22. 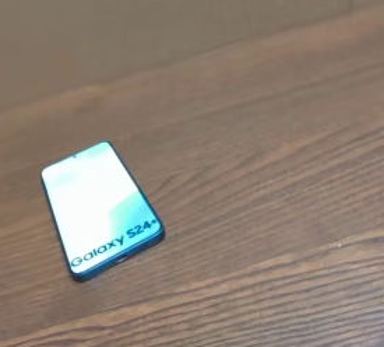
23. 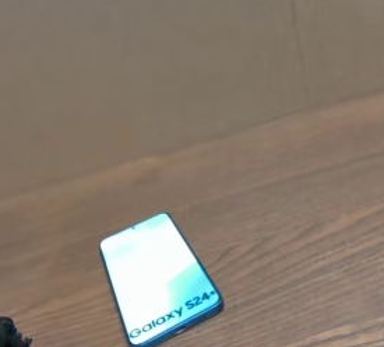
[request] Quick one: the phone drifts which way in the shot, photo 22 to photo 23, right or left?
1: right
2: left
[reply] 1
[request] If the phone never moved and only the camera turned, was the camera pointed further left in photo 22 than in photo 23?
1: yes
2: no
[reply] 2
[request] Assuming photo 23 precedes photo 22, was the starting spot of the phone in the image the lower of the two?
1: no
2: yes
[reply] 2
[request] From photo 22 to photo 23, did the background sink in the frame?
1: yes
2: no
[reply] 1
